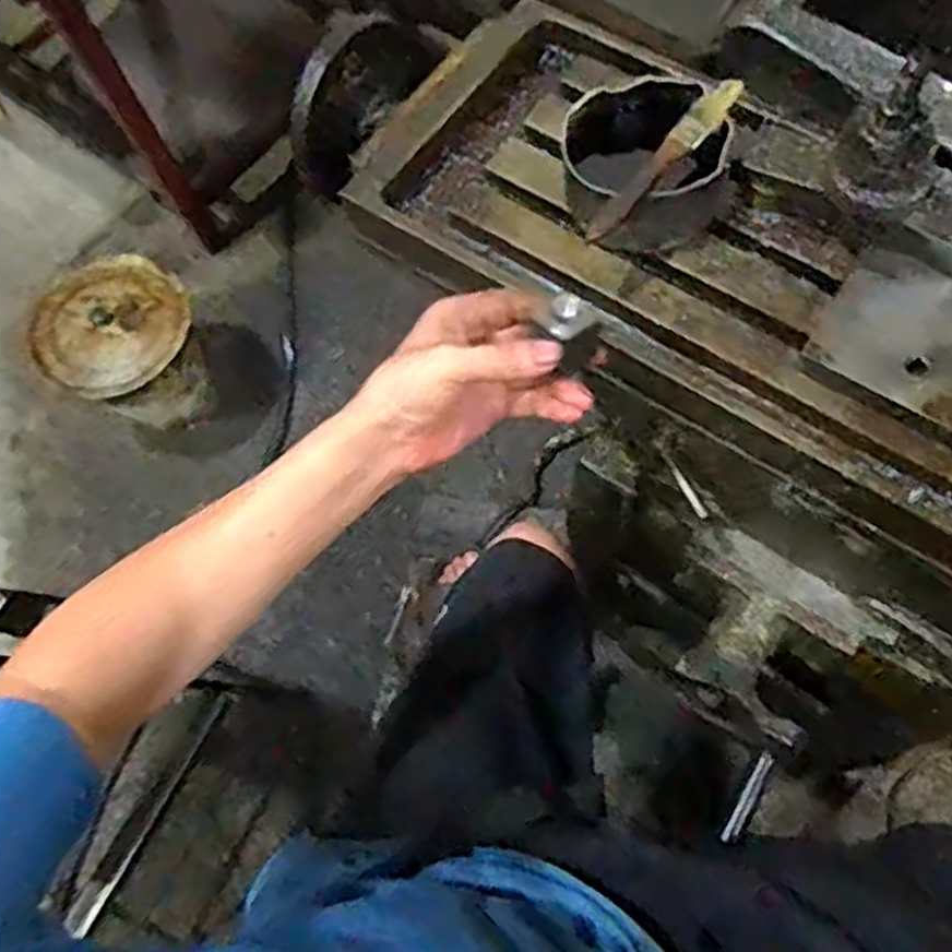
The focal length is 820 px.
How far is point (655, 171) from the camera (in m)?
0.52
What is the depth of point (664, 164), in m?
0.52
